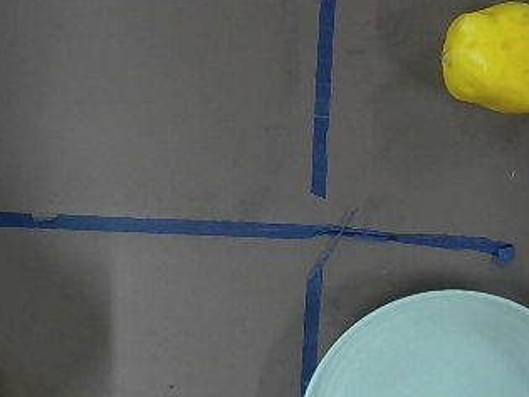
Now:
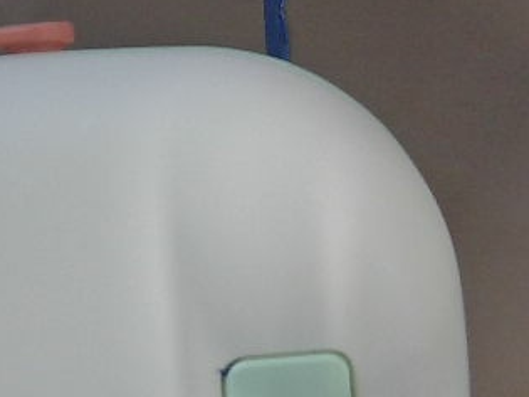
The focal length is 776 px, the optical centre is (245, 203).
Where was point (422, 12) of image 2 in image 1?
[37, 278]
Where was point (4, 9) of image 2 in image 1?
out of view
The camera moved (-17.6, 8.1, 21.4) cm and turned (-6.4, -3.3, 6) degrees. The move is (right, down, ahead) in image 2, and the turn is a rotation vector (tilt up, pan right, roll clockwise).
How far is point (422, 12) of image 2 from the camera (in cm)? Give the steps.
In image 1: (37, 278)
Lens distortion: small
With the camera's turn undone = (37, 278) rotated by (6.4, 3.3, -6) degrees = (90, 209)
Parallax in x = 90 - 422 = -332 px
Pixels from centre = 90 - 245 = -155 px
Depth = (focal length · move right - pixels from centre · move ahead) / parallax = (776 · (-17.6) - (-155) · 21.4) / (-332) = (-13657.6 - (-3317)) / (-332) = -10340.6 / (-332) = 31.1 cm
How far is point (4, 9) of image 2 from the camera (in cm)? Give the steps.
In image 1: out of view, so can't triangulate
Depth by eye ≈ 31.7 cm
